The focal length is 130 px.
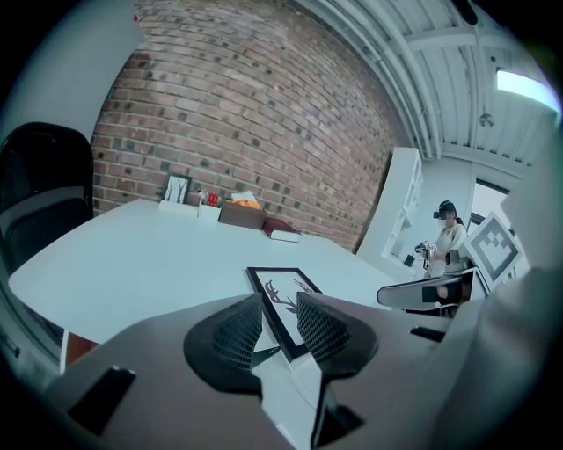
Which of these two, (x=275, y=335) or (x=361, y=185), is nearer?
(x=275, y=335)

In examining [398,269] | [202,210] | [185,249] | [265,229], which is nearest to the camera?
[185,249]

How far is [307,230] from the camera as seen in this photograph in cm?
92.9

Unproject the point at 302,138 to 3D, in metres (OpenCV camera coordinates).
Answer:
(0.123, -0.499, 0.679)

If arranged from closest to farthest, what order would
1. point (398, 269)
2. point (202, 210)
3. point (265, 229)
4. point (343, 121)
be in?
point (202, 210) → point (265, 229) → point (343, 121) → point (398, 269)

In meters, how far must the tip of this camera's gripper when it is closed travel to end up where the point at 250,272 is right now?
0.190

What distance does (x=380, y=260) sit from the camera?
3.475 feet

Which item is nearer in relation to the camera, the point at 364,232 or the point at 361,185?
the point at 361,185

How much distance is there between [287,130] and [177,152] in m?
0.552

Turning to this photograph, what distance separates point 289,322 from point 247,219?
0.456 metres

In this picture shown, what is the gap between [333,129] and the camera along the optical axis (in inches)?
29.20

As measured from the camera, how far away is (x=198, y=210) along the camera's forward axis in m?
0.482

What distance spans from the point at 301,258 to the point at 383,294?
0.342 metres

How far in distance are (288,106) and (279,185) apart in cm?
44.4

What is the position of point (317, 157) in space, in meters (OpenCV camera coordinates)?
(0.228, -0.423, 0.764)

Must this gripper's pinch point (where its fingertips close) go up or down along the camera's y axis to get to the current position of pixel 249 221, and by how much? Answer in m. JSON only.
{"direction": "up", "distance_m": 0.068}

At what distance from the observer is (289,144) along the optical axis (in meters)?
0.662

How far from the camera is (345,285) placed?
15.11 inches

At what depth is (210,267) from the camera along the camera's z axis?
0.257m

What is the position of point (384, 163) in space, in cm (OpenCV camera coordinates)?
(110.6, -66.2, 112.3)

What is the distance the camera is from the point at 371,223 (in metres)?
1.193

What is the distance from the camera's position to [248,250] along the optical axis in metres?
0.398

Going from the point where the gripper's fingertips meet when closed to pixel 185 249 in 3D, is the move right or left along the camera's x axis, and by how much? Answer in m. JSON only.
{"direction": "left", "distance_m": 0.237}

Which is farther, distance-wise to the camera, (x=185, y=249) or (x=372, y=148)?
(x=372, y=148)

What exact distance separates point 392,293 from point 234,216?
1.799ft

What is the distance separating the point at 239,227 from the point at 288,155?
47.1 centimetres

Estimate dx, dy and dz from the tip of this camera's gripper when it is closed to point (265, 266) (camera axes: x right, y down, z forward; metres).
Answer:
(-0.049, 0.057, 0.231)
